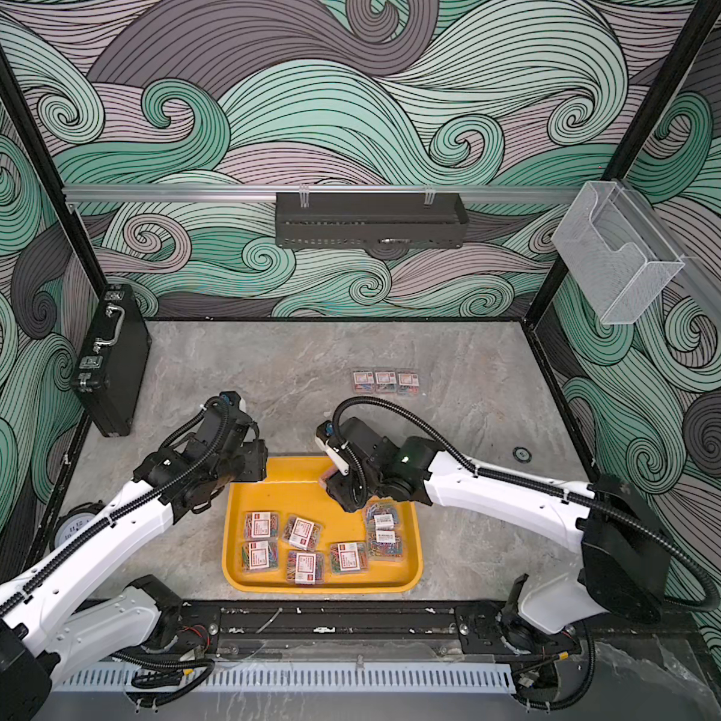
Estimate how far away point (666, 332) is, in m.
0.82
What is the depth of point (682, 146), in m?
0.78
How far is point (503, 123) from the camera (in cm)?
87.4
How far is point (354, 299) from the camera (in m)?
1.23
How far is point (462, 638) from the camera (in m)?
0.74
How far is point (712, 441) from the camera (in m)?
0.73
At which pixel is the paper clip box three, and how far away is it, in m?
(386, 381), 1.071 m
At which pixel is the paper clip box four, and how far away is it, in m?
(258, 526), 0.841 m
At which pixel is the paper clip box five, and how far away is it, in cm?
(303, 533), 82.7 cm
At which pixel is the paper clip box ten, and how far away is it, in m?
(383, 545), 0.822 m
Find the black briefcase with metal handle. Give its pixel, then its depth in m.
(107, 379), 0.864 m
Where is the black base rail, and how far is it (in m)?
(208, 630), 0.741 m
